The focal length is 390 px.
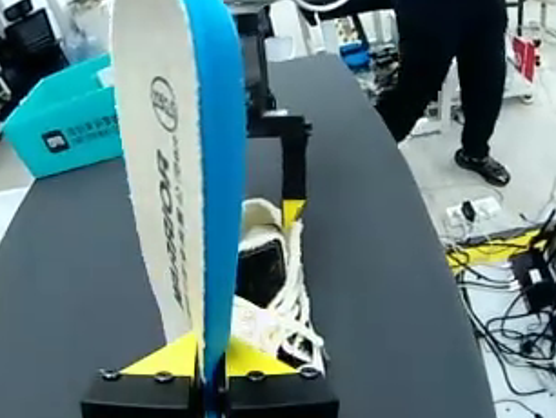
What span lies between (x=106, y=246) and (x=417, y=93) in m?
1.17

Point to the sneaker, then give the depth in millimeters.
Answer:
(268,289), 308 millimeters

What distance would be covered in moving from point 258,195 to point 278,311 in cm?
24.6

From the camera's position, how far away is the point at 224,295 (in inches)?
3.60

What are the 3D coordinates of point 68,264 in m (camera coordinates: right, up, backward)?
(-0.303, -0.084, -0.497)

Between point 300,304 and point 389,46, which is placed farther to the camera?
point 389,46

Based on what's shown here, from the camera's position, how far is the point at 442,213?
1405 mm

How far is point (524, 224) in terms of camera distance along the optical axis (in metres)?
1.27

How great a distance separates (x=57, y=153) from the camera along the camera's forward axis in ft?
2.15

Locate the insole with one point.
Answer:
[182, 173]

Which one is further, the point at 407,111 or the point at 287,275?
the point at 407,111

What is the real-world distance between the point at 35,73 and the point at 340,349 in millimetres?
3533

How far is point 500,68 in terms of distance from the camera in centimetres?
113.5

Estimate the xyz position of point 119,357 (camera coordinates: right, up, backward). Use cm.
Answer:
(-17.1, -16.8, -37.9)

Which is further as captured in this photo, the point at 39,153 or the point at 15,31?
the point at 15,31

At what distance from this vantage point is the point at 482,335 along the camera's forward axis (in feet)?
3.11

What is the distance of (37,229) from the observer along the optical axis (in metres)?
0.57

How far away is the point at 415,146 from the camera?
1706 mm

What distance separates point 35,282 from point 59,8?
4304 mm
